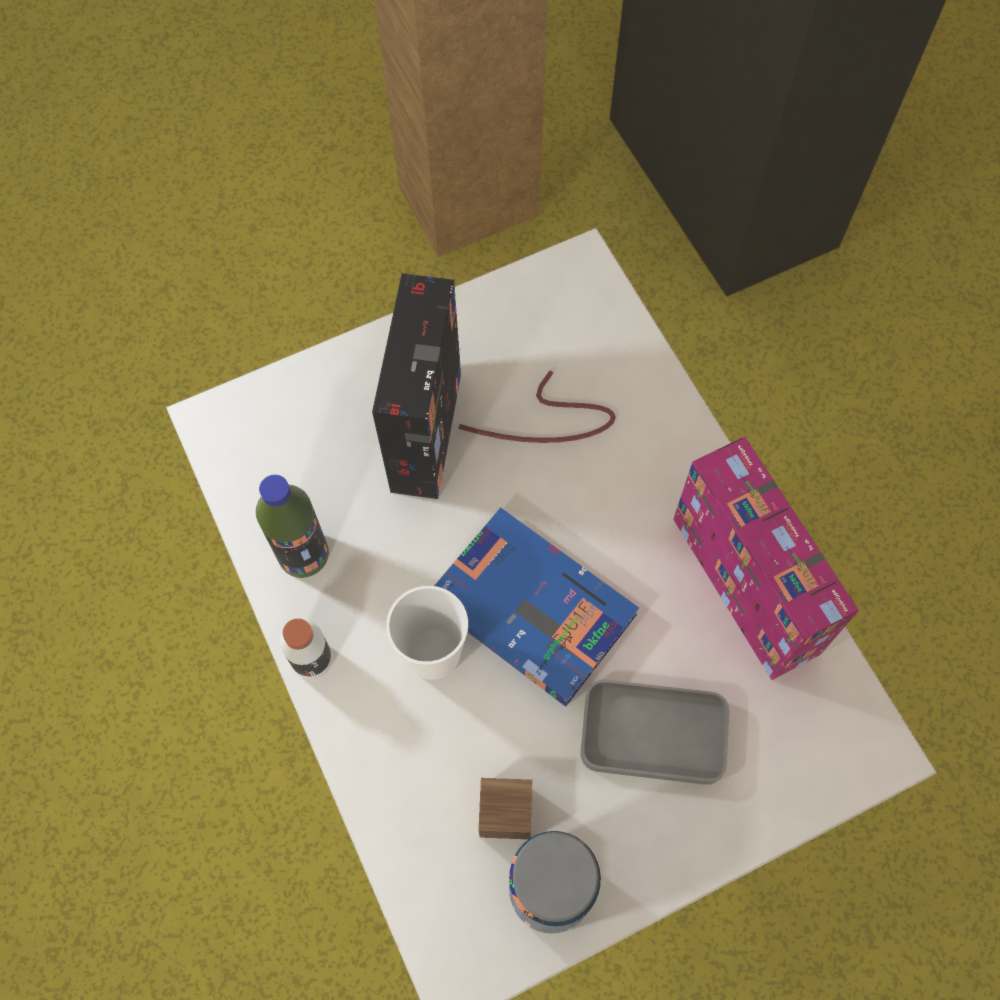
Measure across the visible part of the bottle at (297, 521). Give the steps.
Real size ≈ 5.7 cm
Edge pixels: (265, 536), (315, 514)
Apparent size = sqrt((315 - 265)^2 + (536 - 514)^2) = 55 px
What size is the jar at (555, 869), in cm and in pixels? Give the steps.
Real size ≈ 9.2 cm
Edge pixels: (555, 831), (555, 932)
Apparent size = 932 - 831 = 101 px
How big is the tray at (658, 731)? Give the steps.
Real size ≈ 15.6 cm
Edge pixels: (583, 723), (727, 740)
Apparent size = sqrt((727 - 583)^2 + (740 - 723)^2) = 145 px
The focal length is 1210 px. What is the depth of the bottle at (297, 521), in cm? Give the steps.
Distance from the camera = focal length * real size / apparent size = 1210 * 5.7 / 55 = 125.4 cm
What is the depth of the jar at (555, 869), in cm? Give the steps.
Distance from the camera = focal length * real size / apparent size = 1210 * 9.2 / 101 = 110.2 cm
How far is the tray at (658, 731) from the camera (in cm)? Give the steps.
Distance from the camera = focal length * real size / apparent size = 1210 * 15.6 / 145 = 130.2 cm
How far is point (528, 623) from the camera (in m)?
1.340
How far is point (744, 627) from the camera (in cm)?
134.3
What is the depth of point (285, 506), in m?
1.240
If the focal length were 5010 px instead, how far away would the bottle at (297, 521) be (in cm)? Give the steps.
Distance from the camera = focal length * real size / apparent size = 5010 * 5.7 / 55 = 519.2 cm
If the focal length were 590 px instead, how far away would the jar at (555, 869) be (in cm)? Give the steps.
Distance from the camera = focal length * real size / apparent size = 590 * 9.2 / 101 = 53.7 cm
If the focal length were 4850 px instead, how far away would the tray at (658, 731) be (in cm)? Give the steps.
Distance from the camera = focal length * real size / apparent size = 4850 * 15.6 / 145 = 521.8 cm
